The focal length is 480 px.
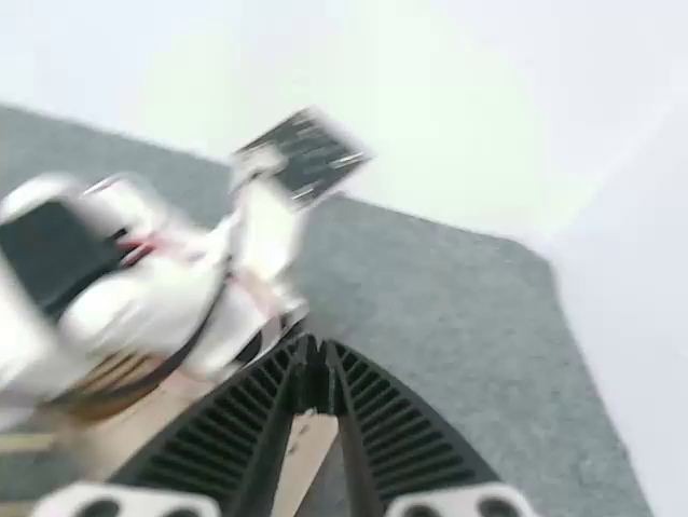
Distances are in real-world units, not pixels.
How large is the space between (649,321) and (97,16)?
0.645 m

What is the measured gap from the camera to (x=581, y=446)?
0.509 meters

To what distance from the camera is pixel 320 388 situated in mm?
120

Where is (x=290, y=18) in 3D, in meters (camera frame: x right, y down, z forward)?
(-0.052, -0.232, 0.474)

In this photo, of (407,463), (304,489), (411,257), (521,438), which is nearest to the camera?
(407,463)

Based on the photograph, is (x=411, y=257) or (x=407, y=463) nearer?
(x=407, y=463)

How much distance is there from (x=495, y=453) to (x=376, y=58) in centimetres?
41.0

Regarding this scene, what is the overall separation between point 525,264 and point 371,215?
24.0cm

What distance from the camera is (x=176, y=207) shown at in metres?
0.515

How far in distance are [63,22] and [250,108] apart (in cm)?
19.1

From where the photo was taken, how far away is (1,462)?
0.314 meters

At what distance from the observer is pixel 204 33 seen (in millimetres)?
485

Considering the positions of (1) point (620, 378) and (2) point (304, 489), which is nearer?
(2) point (304, 489)

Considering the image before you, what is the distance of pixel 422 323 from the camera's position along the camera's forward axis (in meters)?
0.535

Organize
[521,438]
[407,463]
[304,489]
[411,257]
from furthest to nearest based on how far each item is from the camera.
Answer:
1. [411,257]
2. [521,438]
3. [304,489]
4. [407,463]

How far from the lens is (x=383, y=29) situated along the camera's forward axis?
0.482 metres

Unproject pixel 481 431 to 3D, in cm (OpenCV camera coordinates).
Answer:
(13.4, 16.8, 47.2)

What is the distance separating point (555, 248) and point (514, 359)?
20.5 centimetres

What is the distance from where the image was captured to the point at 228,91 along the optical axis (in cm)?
53.1

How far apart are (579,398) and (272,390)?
1.798ft

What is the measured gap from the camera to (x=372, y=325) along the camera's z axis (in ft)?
1.661

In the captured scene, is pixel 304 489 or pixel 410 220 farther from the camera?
pixel 410 220

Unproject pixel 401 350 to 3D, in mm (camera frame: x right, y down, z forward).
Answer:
(59, 94, 499)
